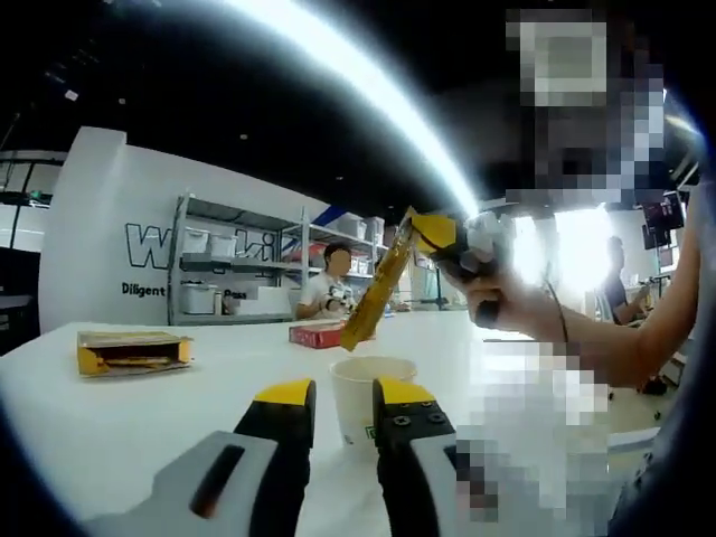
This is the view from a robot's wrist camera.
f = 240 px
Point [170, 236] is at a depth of two hundred one centimetres.
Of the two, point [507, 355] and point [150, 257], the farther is point [150, 257].
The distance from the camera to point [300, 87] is one hundred seventy-one centimetres.
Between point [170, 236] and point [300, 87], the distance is two hundred three centimetres.
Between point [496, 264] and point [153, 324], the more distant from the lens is point [153, 324].
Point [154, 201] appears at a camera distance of one hundred eighty-four centimetres.
